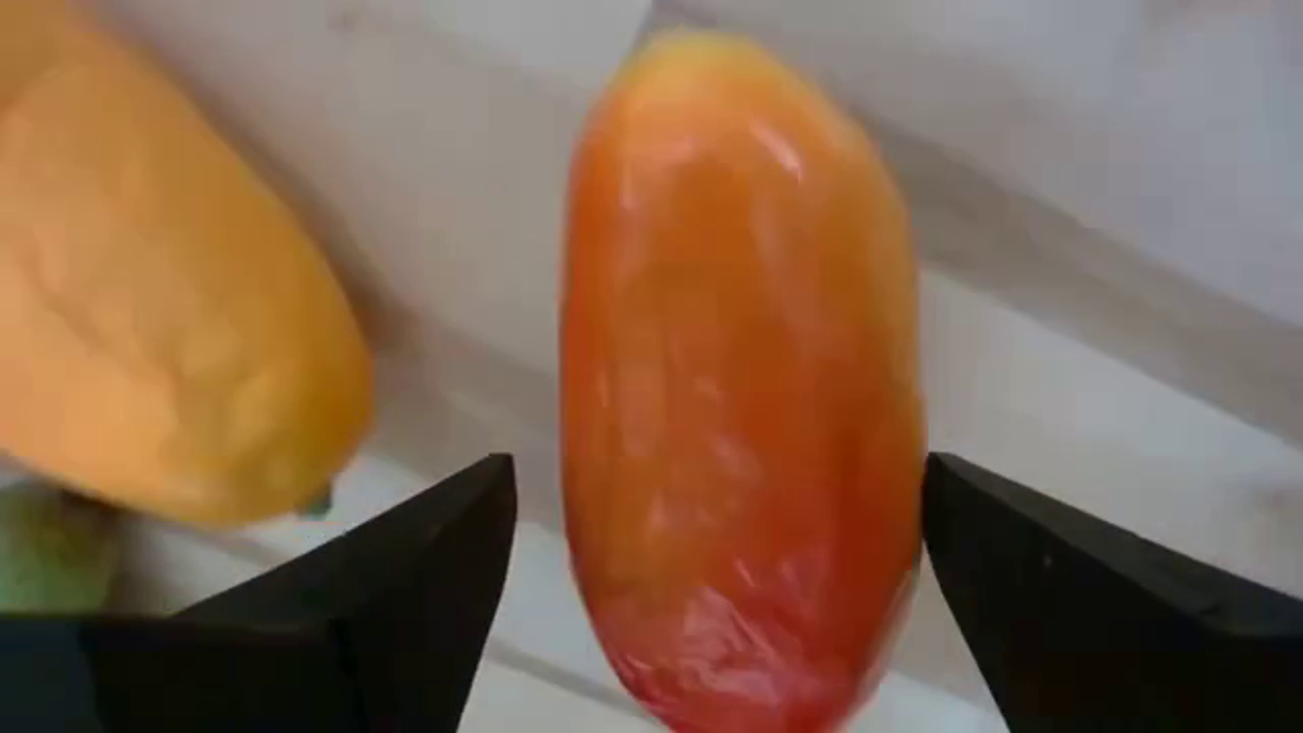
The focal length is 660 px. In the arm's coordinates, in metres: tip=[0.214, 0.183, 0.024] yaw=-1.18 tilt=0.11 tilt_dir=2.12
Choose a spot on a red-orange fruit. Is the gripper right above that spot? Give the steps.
Red-orange fruit: at (744, 367)
Going straight down, the gripper lands at: (723, 485)
Gap right in the picture ≈ 0.002 m
Gap up in the picture ≈ 0.026 m
Picture right, in the arm's axes = (cos(yaw), sin(yaw)) = (cos(-1.18), sin(-1.18)) = (0.381, -0.925)
Picture up, in the arm's axes = (-sin(yaw), cos(yaw)) = (0.925, 0.381)
Move = gap right × picture right + gap up × picture up = 0.002 × (0.381, -0.925) + 0.026 × (0.925, 0.381) = (0.025, 0.008) m
Goal = tip + move = (0.214, 0.183) + (0.025, 0.008) = (0.239, 0.191) m
Length of the move = √(0.025² + 0.008²) = 0.026 m
Lined up (within 0.02 m)? 0.026 ≥ 0.02, so no
